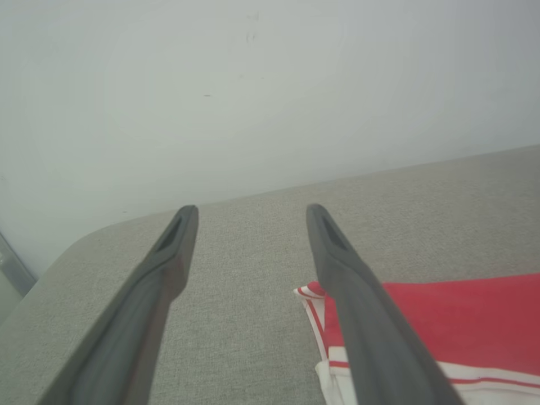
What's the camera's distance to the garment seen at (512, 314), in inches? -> It's about 8.7 inches away.
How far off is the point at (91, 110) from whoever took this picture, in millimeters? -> 547 millimeters from the camera.
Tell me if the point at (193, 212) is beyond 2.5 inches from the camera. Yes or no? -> yes
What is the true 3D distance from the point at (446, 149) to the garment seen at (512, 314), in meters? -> They're about 0.536 meters apart.
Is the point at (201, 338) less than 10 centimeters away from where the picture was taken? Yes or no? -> no
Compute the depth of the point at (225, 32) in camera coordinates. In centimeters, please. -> It's 50.0 centimeters away.
